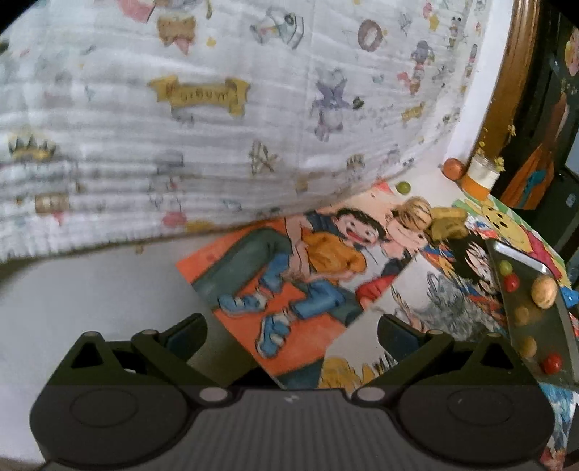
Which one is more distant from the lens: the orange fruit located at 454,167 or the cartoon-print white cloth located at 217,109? The orange fruit.
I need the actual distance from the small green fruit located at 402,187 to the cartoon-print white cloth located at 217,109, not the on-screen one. 399 millimeters.
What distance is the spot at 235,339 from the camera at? 206 millimeters.
